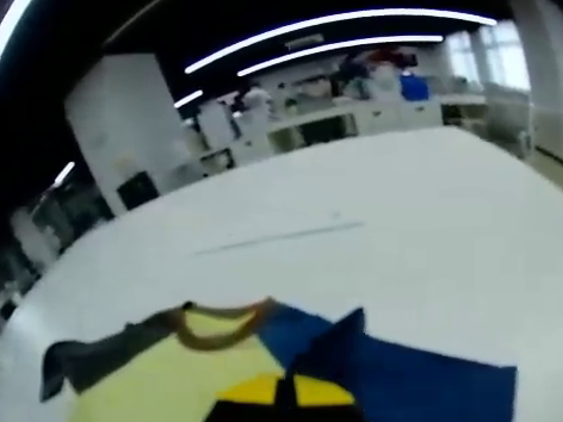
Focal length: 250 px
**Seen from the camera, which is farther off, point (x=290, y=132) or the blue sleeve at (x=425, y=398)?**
Point (x=290, y=132)

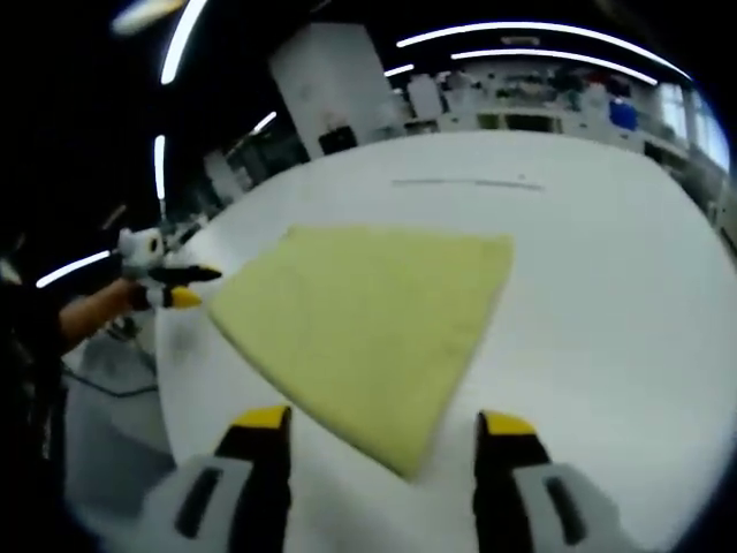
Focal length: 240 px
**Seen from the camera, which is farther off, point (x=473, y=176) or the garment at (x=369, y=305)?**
Point (x=473, y=176)

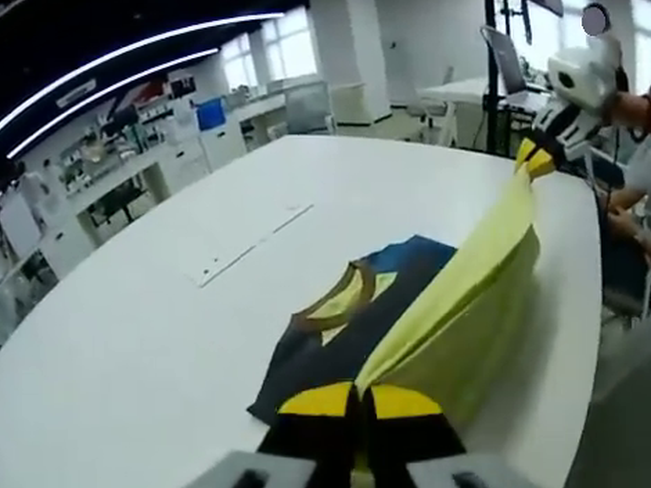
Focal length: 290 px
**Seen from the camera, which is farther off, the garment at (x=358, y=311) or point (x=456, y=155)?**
Point (x=456, y=155)

